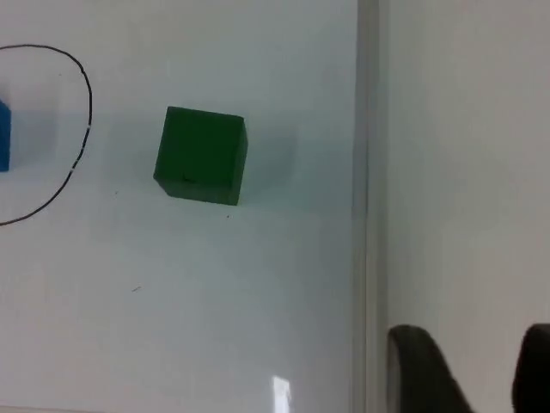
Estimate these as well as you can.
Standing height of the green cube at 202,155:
51mm
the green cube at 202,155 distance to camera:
323mm
